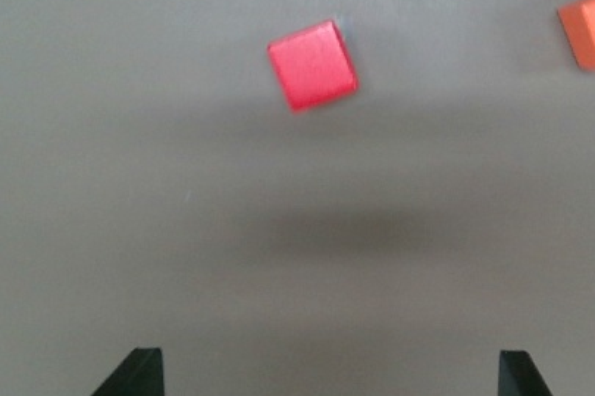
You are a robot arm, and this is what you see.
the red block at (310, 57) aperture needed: 5.0 centimeters
